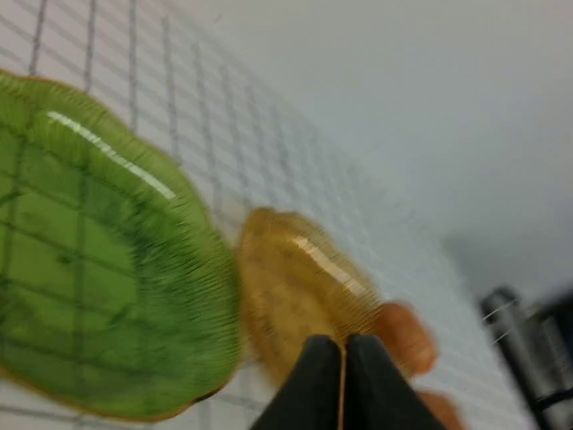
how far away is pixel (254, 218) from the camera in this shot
24.1 inches
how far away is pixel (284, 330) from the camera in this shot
20.5 inches
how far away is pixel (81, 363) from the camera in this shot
15.1 inches
